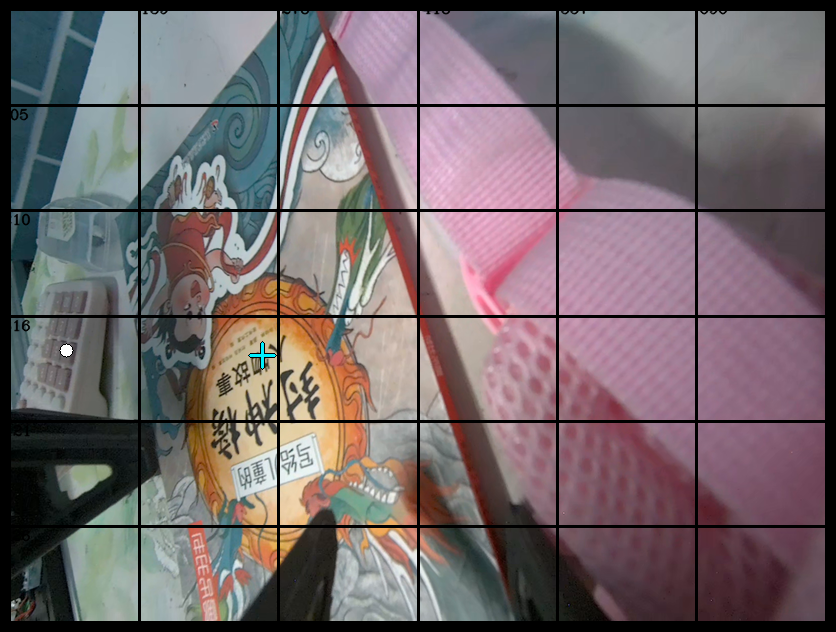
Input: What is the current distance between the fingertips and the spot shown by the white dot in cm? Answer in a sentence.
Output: Measured at the fingertips, my distance to the spot shown by the white dot is 28.2 centimetres.
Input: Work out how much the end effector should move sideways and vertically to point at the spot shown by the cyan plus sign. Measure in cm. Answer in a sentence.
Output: Depth aside, aligning with the spot shown by the cyan plus sign needs a move of 6.4 centimetres to the left and 1.1 centimetres up.
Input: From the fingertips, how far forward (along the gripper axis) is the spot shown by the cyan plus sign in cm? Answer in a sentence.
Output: To be level with the spot shown by the cyan plus sign, the gripper must still advance 6.8 centimetres.
